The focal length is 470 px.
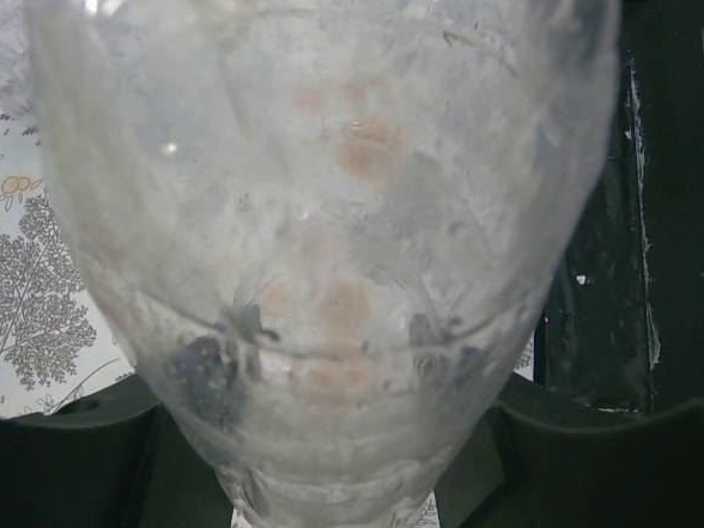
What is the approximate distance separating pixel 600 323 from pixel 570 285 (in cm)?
2.8

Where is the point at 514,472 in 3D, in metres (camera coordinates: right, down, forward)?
(0.023, 0.030, 0.067)

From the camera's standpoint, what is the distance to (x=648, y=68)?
0.34m

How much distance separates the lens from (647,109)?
0.33 metres

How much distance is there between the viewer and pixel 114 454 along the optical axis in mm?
59

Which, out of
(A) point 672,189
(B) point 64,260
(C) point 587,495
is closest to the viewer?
(C) point 587,495

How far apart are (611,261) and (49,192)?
13.75 inches

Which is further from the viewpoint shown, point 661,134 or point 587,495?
point 661,134

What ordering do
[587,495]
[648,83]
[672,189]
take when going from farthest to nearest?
[648,83], [672,189], [587,495]

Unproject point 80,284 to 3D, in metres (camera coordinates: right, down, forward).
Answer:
(-0.156, 0.012, 0.264)

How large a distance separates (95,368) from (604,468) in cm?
26.8

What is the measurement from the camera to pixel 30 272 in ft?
0.87

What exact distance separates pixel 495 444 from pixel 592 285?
0.836 feet

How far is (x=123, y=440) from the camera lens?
0.203ft

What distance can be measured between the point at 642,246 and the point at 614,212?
0.088 feet

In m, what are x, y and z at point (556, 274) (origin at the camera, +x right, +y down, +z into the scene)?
(0.125, 0.007, 0.291)

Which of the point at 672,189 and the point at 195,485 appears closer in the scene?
the point at 195,485

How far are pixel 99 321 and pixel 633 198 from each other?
13.39 inches

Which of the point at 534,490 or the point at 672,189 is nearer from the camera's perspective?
the point at 534,490

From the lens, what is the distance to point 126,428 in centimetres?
6.2

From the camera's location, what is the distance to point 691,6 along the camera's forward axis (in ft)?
1.17

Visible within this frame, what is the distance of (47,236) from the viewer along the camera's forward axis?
0.887 ft

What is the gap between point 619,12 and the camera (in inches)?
13.60
